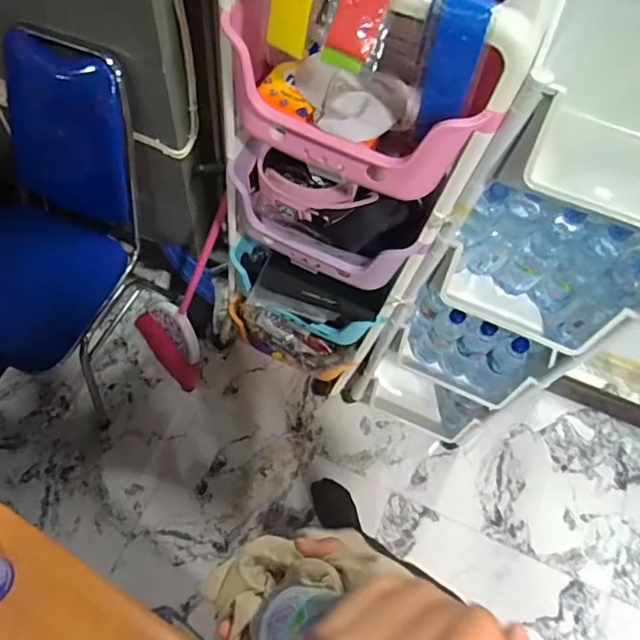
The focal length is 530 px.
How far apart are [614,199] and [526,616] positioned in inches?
48.16

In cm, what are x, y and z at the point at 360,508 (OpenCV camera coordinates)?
(11.2, 56.3, 163.8)

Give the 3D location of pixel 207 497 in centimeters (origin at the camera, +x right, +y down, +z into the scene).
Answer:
(-34.4, 53.0, 158.0)

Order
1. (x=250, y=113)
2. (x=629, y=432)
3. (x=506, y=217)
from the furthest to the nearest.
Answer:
(x=629, y=432) → (x=506, y=217) → (x=250, y=113)

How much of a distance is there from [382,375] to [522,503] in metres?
0.565

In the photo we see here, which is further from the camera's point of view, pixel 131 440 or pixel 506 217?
pixel 131 440

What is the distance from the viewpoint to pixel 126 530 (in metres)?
1.522

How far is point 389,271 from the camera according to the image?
103.1 centimetres

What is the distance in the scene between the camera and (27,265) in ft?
5.342

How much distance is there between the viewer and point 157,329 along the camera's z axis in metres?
1.778

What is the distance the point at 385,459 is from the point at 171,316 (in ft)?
2.681

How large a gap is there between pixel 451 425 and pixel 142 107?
127.2cm

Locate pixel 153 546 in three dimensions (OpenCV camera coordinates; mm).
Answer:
(-485, 649, 1505)

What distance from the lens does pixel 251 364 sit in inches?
70.47

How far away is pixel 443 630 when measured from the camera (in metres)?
0.239

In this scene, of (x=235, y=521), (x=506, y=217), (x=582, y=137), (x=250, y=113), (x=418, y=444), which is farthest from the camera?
(x=418, y=444)

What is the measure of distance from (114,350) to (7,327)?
354 mm

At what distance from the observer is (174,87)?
1160mm

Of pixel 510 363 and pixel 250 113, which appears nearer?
pixel 250 113

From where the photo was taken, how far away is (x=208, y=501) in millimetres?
1576

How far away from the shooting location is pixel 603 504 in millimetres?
1790

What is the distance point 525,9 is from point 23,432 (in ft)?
5.610
